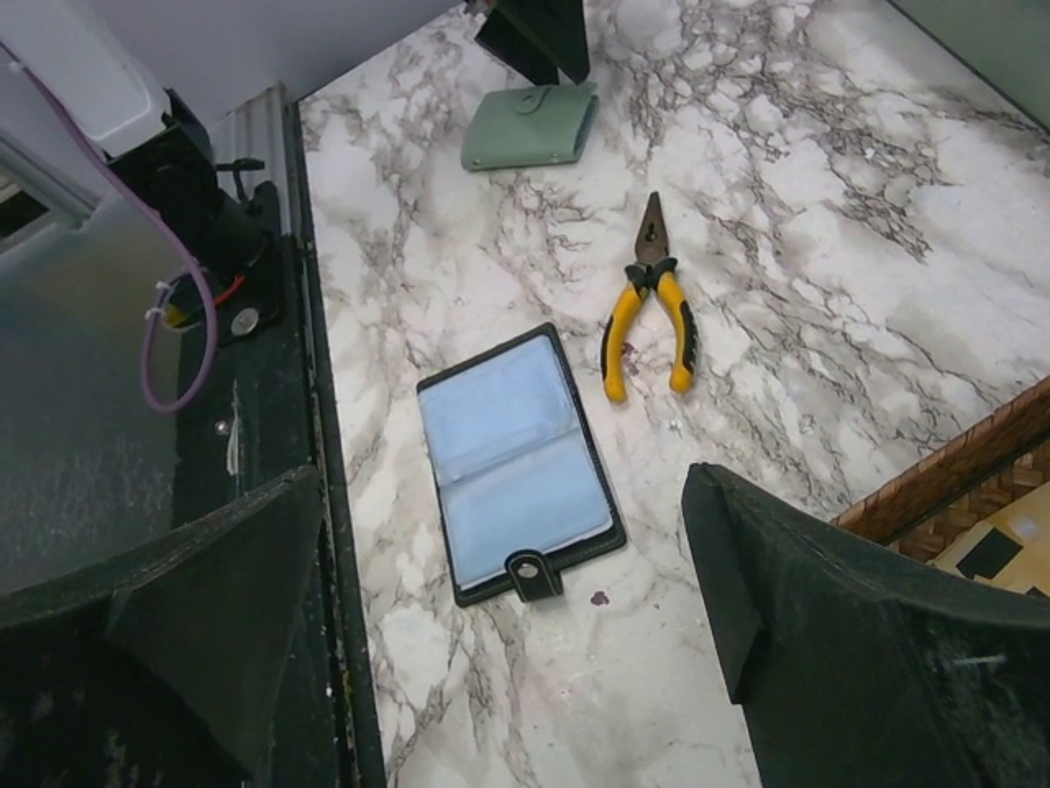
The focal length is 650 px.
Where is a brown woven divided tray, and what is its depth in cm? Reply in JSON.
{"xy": [996, 460], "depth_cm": 28.1}
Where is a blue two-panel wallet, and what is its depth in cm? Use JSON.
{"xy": [527, 504], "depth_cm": 37.1}
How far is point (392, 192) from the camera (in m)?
0.575
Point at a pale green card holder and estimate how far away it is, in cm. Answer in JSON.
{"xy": [530, 127], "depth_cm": 51.7}
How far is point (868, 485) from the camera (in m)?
0.311
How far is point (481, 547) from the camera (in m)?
0.367
